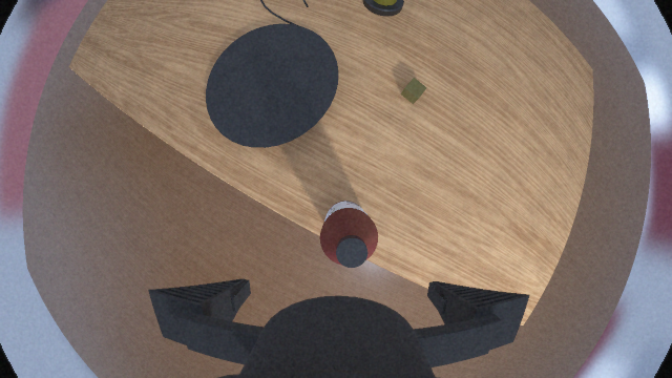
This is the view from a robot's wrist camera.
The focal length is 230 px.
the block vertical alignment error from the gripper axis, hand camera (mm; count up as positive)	219
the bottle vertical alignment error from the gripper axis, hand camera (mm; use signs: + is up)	12
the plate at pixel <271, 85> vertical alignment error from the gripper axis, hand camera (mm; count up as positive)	240
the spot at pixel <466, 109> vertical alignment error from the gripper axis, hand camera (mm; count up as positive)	205
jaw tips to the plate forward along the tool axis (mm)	283
